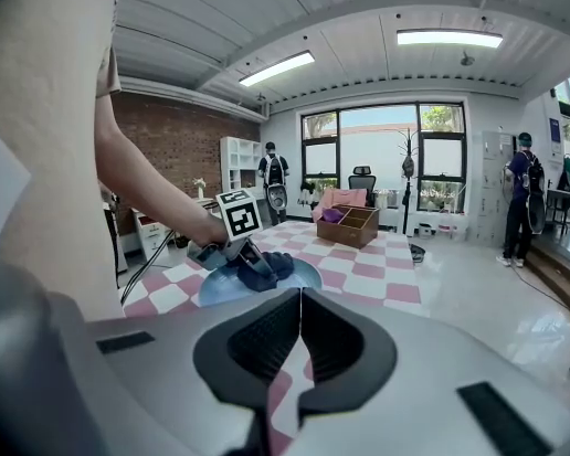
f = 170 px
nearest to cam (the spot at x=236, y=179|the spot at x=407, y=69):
the spot at x=407, y=69
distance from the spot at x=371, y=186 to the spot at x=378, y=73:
6.8 feet
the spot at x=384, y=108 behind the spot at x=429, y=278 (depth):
3.6 feet
